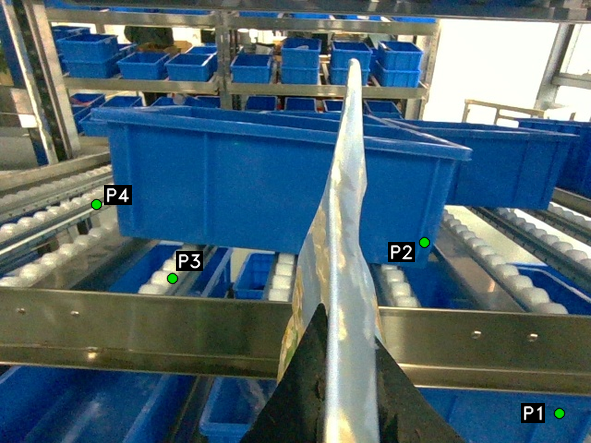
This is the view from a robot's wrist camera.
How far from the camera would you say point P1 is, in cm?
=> The distance between the camera and point P1 comes out to 72.3cm.
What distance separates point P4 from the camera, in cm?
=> In camera coordinates, point P4 has a depth of 85.0cm.
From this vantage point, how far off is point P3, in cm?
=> The z-distance from the camera to point P3 is 50.0cm.
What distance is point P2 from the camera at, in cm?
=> The depth of point P2 is 52.4cm.
